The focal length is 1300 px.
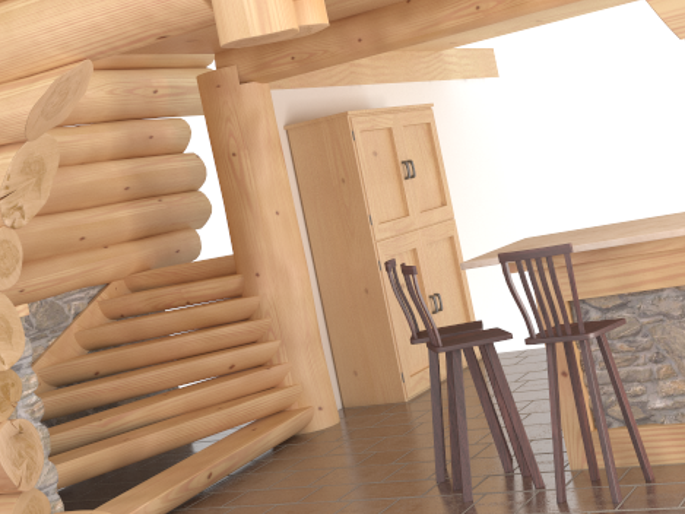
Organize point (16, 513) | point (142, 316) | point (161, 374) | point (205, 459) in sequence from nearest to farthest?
1. point (16, 513)
2. point (205, 459)
3. point (161, 374)
4. point (142, 316)

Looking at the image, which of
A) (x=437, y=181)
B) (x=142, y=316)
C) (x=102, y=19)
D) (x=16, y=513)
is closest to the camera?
(x=102, y=19)

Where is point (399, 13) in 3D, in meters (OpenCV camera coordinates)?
(0.40, -1.75, 9.38)

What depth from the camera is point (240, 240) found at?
33.2 ft

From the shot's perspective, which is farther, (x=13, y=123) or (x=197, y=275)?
(x=197, y=275)

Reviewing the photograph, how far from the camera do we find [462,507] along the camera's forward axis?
713cm

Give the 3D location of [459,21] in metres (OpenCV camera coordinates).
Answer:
(0.81, -1.66, 9.22)

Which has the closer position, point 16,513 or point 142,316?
point 16,513

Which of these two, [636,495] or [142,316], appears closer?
[636,495]

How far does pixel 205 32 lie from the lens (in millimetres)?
8795

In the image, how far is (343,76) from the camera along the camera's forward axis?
11979 mm

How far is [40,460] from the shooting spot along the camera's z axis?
7.42 meters

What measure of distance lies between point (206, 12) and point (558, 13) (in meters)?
7.21

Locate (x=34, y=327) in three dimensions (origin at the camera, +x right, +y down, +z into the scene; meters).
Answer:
(-2.32, 0.54, 9.60)

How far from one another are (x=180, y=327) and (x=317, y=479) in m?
2.18

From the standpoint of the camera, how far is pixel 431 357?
7777 millimetres

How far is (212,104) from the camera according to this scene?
10059 mm

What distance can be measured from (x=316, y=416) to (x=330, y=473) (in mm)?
1630

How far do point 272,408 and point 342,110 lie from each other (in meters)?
3.25

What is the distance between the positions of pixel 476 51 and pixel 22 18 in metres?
9.19

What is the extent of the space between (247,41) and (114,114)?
15.6ft

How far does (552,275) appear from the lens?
665cm

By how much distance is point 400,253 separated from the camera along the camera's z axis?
1112cm
